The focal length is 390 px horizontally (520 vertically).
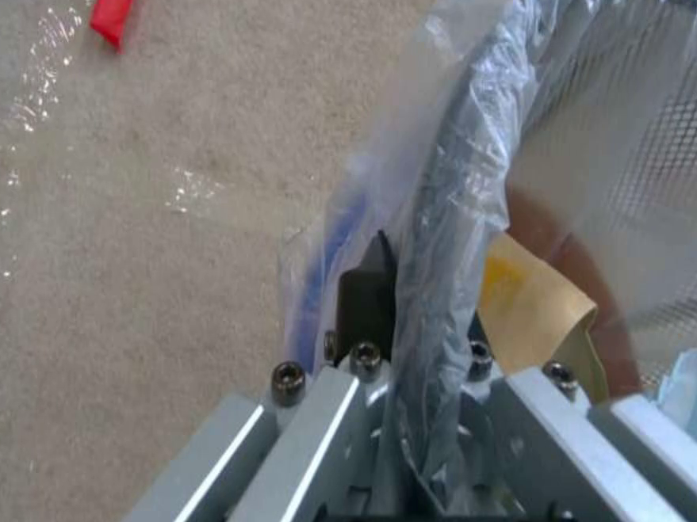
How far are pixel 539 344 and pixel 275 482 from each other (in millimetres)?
106

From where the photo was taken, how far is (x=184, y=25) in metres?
0.520

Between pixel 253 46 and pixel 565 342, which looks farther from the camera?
pixel 253 46

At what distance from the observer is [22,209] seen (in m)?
0.407

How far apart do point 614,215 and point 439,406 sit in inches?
5.85

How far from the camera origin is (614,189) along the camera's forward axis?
0.571ft

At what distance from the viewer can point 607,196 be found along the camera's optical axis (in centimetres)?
17.8

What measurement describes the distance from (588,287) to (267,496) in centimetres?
20.0

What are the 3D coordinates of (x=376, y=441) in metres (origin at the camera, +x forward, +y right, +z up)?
(0.090, 0.007, -0.032)

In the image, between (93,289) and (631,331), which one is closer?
(631,331)

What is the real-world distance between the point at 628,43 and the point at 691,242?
0.088 meters

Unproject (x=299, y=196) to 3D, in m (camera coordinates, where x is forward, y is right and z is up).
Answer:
(0.505, -0.062, 0.062)

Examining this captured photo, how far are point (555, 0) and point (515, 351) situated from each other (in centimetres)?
8.6

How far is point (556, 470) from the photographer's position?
67mm

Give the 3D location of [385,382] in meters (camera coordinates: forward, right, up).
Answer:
(0.092, 0.009, -0.022)

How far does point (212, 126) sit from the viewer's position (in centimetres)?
49.4

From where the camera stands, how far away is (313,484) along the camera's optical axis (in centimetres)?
6.6

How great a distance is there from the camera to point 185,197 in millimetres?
459

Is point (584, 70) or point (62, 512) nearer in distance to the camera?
point (584, 70)

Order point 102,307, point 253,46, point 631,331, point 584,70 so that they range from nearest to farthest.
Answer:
1. point 584,70
2. point 631,331
3. point 102,307
4. point 253,46

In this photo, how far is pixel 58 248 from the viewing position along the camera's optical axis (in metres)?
0.407

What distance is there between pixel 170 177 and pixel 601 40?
44.4 cm

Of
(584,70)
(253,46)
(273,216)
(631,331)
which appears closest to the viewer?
(584,70)
